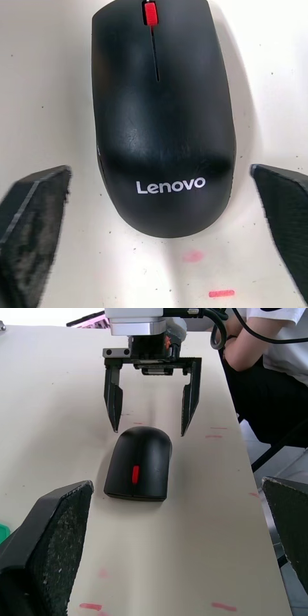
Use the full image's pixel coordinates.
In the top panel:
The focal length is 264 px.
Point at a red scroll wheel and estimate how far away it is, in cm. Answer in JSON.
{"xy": [151, 11], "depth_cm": 12.0}
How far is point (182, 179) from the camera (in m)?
0.103
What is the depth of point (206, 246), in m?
0.126
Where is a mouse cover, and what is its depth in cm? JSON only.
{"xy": [163, 125], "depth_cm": 10.6}
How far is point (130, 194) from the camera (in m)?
0.110
